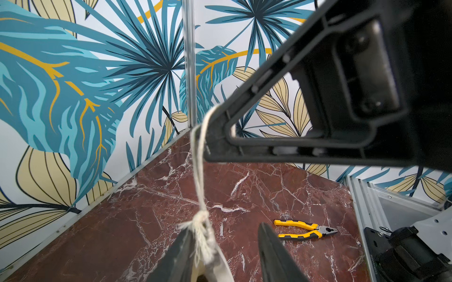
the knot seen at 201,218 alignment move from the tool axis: 15 millimetres left / 2 millimetres up
